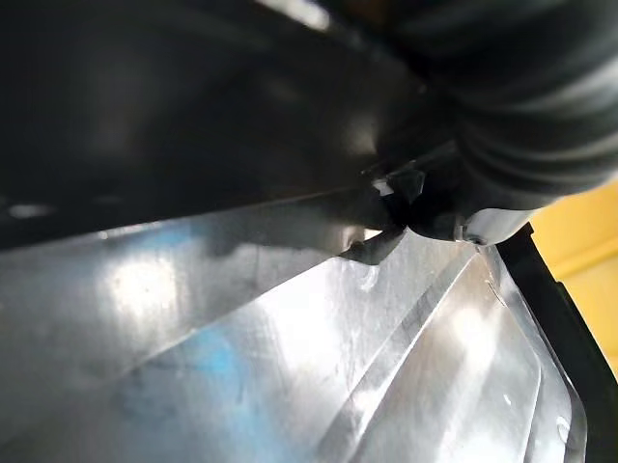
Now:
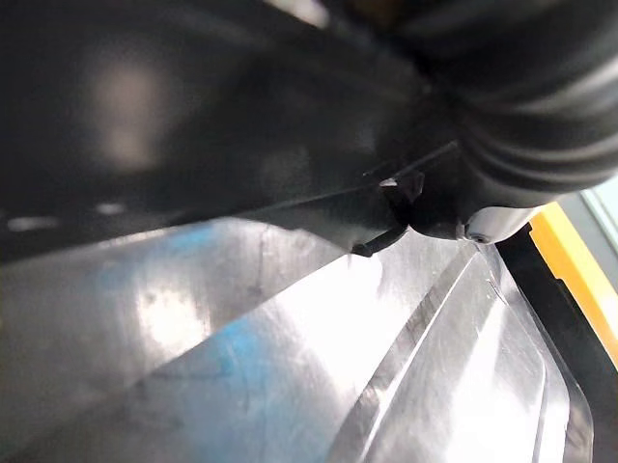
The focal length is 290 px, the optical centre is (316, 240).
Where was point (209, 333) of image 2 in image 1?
moved
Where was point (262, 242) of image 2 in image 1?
moved
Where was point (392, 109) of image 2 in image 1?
on the gripper
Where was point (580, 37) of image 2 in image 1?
on the gripper
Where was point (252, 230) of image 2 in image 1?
moved
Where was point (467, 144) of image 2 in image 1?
on the gripper
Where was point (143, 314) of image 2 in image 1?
moved
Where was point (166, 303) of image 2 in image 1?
moved
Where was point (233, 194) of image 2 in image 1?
on the gripper
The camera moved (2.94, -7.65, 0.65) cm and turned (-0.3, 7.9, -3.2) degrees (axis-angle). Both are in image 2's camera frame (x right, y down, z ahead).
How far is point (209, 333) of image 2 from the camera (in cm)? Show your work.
Same point in image 1: it moved, so can't triangulate
Depth ≈ 5.2 cm
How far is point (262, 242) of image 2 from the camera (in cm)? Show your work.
Same point in image 1: it moved, so can't triangulate
Depth ≈ 6.5 cm
